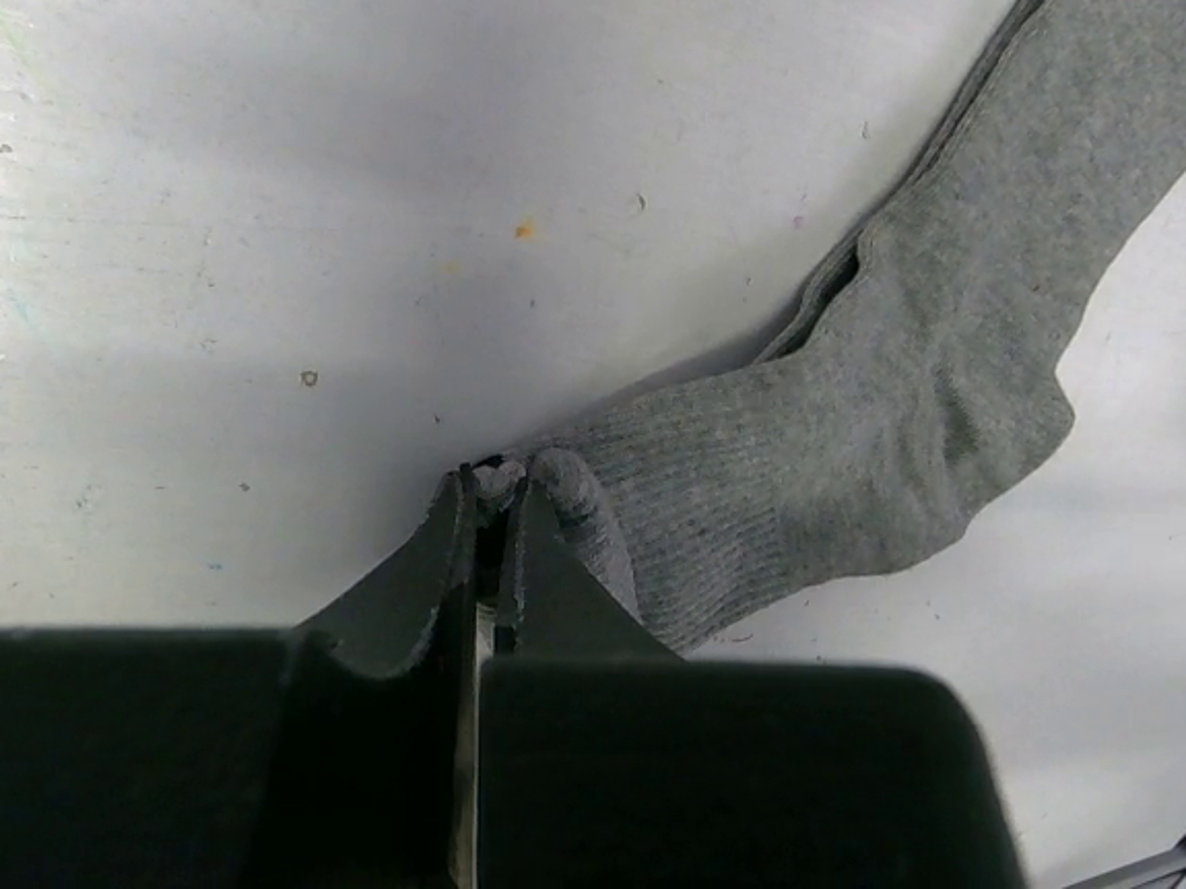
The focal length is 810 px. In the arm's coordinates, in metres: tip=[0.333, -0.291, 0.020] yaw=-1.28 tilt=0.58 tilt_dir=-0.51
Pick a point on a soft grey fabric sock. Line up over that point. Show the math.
Soft grey fabric sock: at (842, 456)
Where the gripper would land: (485, 470)
Gap right in the image ≈ 0.087 m
Gap up in the image ≈ -0.014 m
Image right, in the arm's axes = (cos(yaw), sin(yaw)) = (cos(-1.28), sin(-1.28)) = (0.287, -0.958)
Image up, in the arm's axes = (-sin(yaw), cos(yaw)) = (0.958, 0.287)
Move = gap right × image right + gap up × image up = 0.087 × (0.287, -0.958) + (-0.014) × (0.958, 0.287) = (0.012, -0.087) m
New position = tip + move = (0.333, -0.291) + (0.012, -0.087) = (0.345, -0.378) m
Length of the move = √(0.012² + (-0.087)²) = 0.088 m
Already lined up (within 0.02 m)? 0.088 ≥ 0.02, so no
